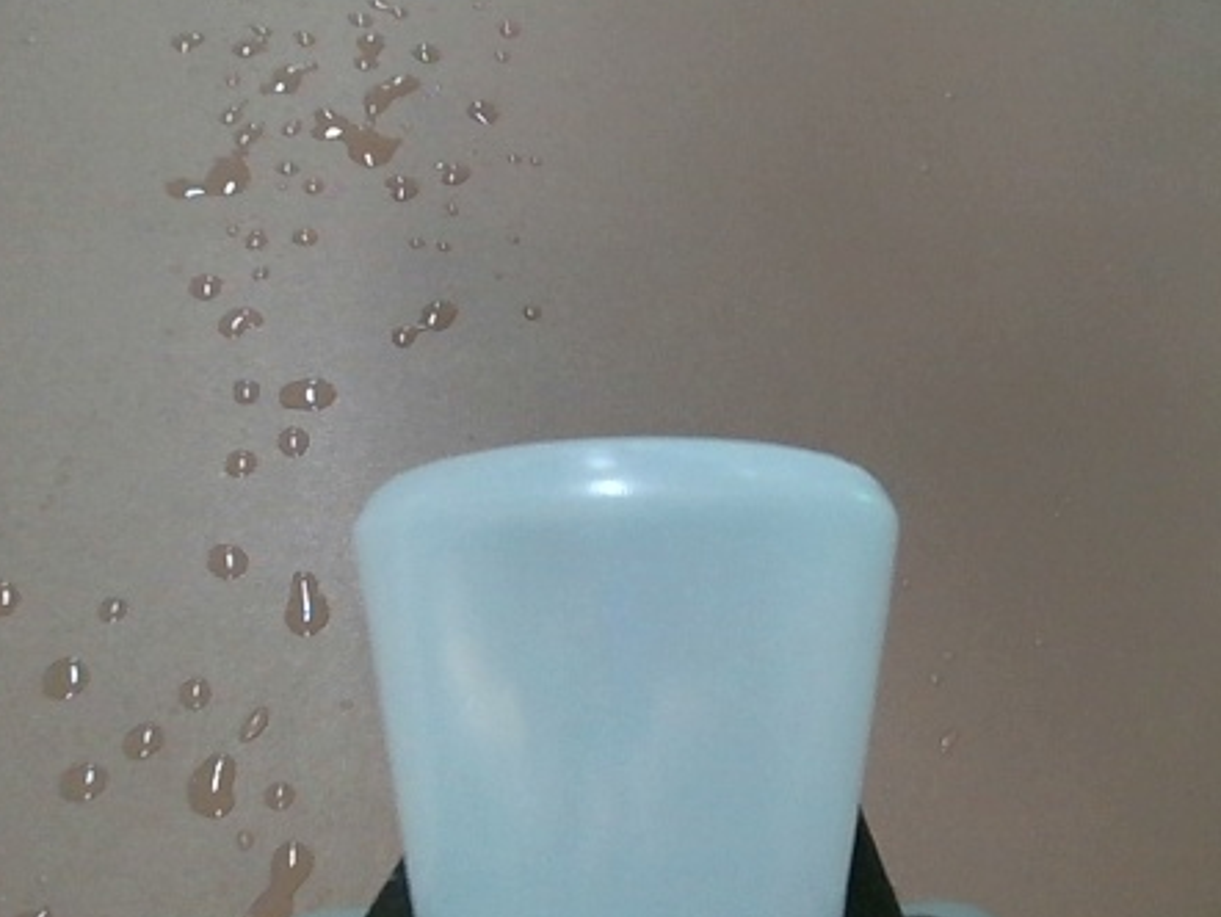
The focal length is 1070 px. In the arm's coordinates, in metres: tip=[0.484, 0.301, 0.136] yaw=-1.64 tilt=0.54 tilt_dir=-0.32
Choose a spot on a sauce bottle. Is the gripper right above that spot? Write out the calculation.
Sauce bottle: at (625, 725)
Where the gripper would land: (648, 843)
Gap right in the picture: about -0.009 m
Gap up in the picture: about 0.008 m
Picture right, in the arm's axes = (cos(yaw), sin(yaw)) = (cos(-1.64), sin(-1.64)) = (-0.069, -0.998)
Picture up, in the arm's axes = (-sin(yaw), cos(yaw)) = (0.998, -0.069)
Move = gap right * picture right + gap up * picture up = -0.009 * (-0.069, -0.998) + 0.008 * (0.998, -0.069) = (0.009, 0.008) m
Target = tip + move = (0.484, 0.301) + (0.009, 0.008) = (0.493, 0.309) m
Distance to move = sqrt(0.009^2 + 0.008^2) = 0.012 m
Lined up (within 0.02 m)? 0.012 < 0.02, so yes
